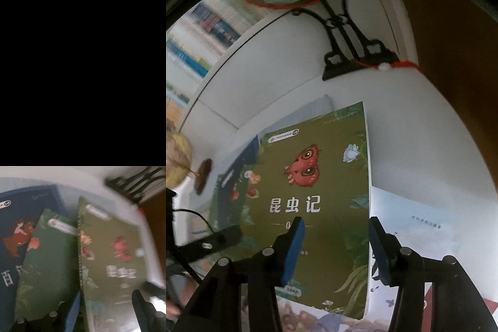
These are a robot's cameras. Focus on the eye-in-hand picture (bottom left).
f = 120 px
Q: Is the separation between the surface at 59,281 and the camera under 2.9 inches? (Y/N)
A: N
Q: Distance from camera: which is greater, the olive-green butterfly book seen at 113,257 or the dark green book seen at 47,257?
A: That's the olive-green butterfly book.
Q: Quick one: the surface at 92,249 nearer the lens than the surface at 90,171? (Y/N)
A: Y
